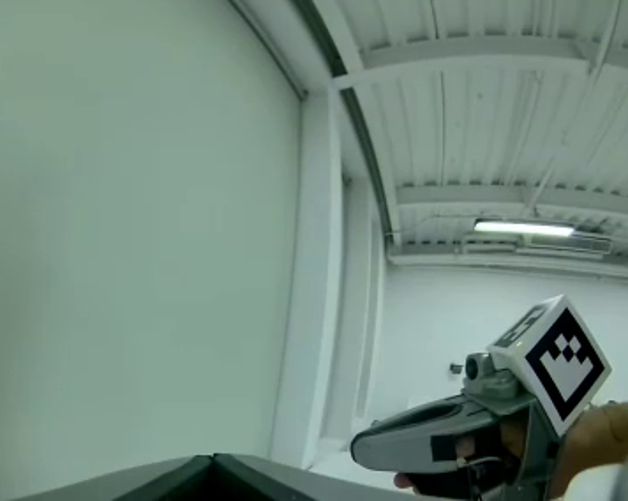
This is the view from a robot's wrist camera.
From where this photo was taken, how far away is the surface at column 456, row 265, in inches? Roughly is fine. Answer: 160
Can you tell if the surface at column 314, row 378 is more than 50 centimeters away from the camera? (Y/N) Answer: Y
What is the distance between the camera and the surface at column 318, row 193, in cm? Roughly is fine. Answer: 142
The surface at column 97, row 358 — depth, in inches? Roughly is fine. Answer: 14
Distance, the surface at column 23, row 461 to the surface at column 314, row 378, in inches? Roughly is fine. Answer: 43
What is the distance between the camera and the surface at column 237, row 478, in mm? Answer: 68
